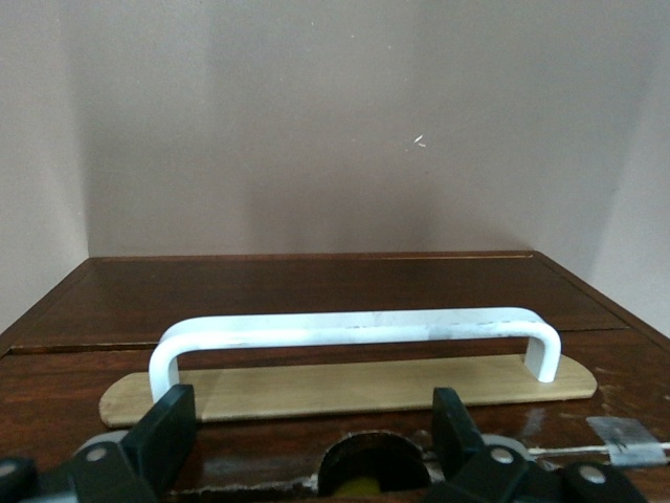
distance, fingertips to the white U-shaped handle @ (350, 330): 0.038 m.
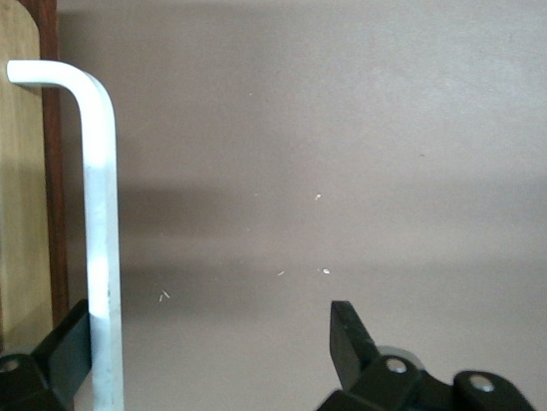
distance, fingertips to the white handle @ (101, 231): 0.066 m.
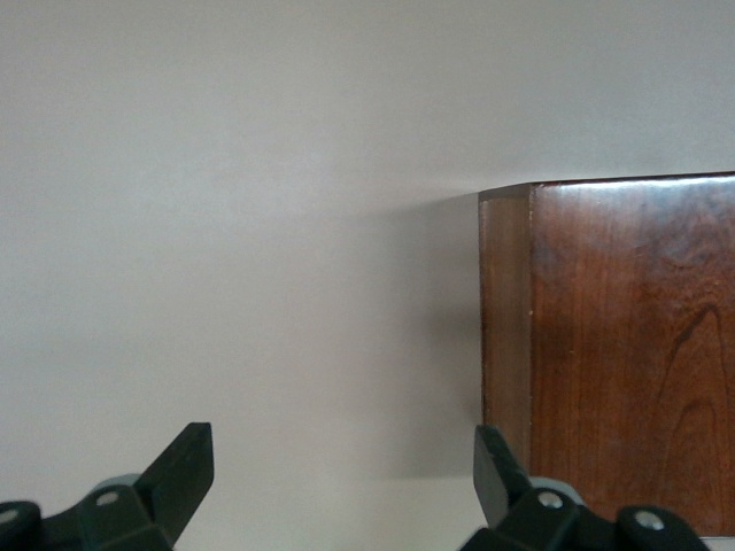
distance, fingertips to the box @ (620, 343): 0.329 m.
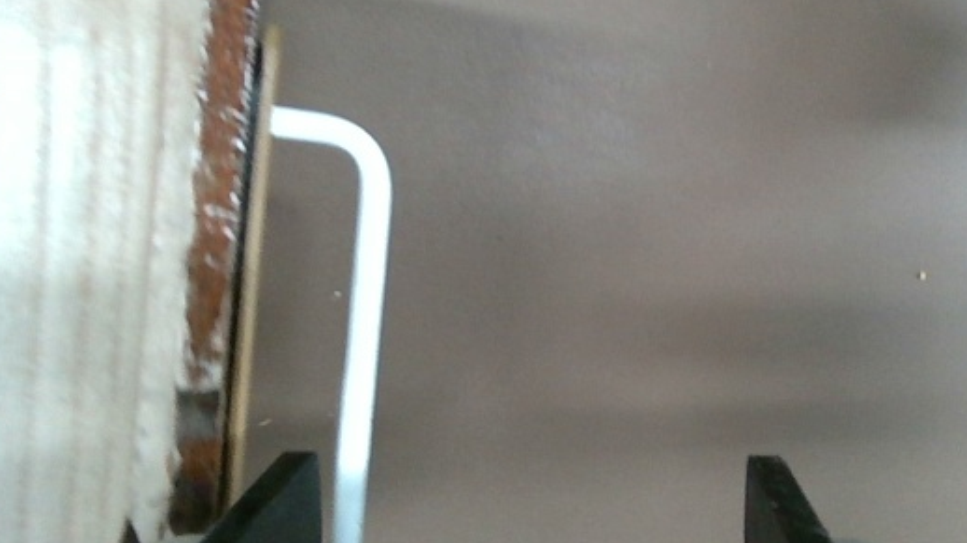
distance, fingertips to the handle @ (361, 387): 0.181 m.
